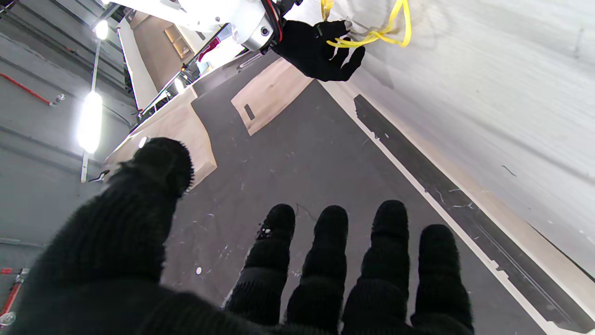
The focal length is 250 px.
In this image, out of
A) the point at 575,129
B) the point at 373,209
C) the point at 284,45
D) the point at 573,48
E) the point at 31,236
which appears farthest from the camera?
the point at 31,236

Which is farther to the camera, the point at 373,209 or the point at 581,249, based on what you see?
the point at 373,209

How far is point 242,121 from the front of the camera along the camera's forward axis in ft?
2.93

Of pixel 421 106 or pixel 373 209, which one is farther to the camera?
pixel 373 209

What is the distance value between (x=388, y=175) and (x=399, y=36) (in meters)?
0.32

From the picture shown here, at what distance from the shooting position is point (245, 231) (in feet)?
2.29

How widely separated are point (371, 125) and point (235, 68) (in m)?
0.67

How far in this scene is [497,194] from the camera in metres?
0.38

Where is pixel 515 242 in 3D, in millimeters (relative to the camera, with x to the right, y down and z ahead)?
(360, 119, 412)

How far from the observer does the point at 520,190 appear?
32.2 cm

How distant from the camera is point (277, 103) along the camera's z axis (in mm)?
842

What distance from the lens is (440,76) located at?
0.29 meters

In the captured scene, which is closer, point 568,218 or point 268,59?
point 568,218

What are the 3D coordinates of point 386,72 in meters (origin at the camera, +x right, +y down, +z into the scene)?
(0.145, -0.156, 0.407)

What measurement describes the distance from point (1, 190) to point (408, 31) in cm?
303.3

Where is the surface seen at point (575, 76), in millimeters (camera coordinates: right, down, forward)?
(184, -61, 163)

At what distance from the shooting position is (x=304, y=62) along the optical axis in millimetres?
395

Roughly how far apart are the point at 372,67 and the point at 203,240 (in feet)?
2.14

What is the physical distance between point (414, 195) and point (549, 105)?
0.34 metres

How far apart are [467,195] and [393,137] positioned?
0.651ft

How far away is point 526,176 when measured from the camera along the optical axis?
11.34 inches

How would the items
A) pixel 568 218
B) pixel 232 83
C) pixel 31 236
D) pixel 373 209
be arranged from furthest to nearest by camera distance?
pixel 31 236 > pixel 232 83 > pixel 373 209 > pixel 568 218

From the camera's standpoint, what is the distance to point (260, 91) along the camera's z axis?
91.0cm
